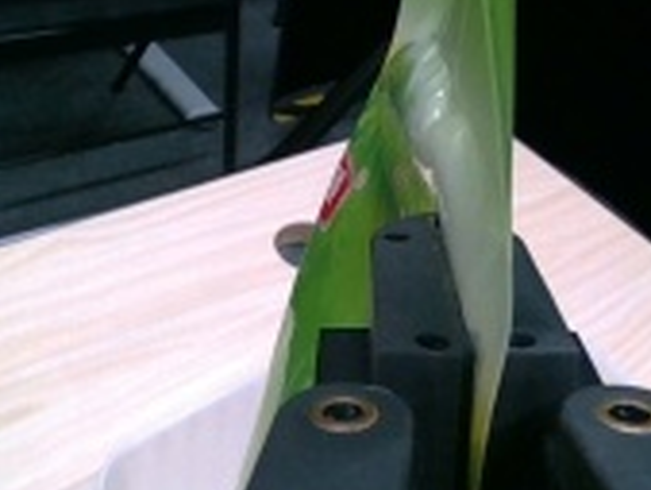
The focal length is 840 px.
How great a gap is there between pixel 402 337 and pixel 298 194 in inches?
20.31

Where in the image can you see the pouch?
(441, 152)

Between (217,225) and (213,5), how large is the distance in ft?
2.535

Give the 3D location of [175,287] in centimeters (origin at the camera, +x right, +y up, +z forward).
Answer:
(-8.9, -2.6, 50.8)

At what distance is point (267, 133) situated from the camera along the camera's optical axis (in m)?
1.747

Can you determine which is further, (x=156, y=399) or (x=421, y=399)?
(x=156, y=399)

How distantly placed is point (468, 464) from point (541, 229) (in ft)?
1.838

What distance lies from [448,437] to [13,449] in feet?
1.214

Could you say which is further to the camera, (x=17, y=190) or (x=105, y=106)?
(x=105, y=106)

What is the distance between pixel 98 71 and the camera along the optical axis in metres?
1.793

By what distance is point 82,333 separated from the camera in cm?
46.8

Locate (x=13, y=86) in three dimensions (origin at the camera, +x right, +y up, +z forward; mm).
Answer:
(-606, 307, 1694)

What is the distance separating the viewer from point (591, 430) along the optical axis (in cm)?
7.2

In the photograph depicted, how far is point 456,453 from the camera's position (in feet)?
0.277

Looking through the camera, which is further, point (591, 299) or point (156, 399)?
point (591, 299)

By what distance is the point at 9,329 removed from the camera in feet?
1.514

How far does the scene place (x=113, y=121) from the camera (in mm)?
1675

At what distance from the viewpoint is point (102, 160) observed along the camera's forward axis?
1581 millimetres
